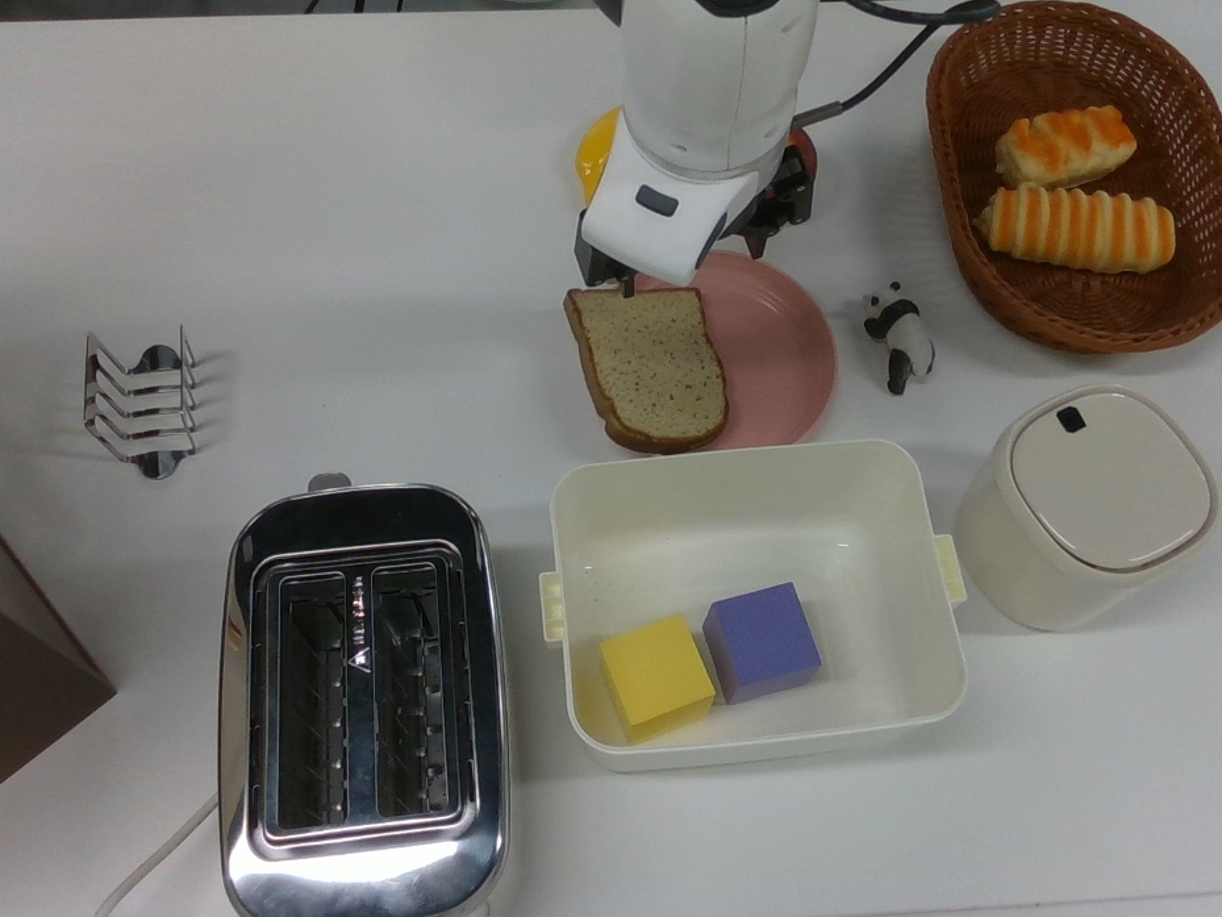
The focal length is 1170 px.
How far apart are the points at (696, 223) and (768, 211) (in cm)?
17.9
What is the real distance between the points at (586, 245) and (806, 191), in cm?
13.9
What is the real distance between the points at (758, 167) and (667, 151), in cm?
5.0
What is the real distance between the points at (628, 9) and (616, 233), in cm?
12.1
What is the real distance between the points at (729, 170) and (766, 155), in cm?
2.1
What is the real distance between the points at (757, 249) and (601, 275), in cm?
11.5
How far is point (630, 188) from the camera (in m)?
0.597
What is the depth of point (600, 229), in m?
0.601
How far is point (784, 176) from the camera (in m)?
0.709
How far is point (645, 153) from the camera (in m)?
0.593
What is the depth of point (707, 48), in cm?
48.6
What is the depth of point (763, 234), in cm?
76.3
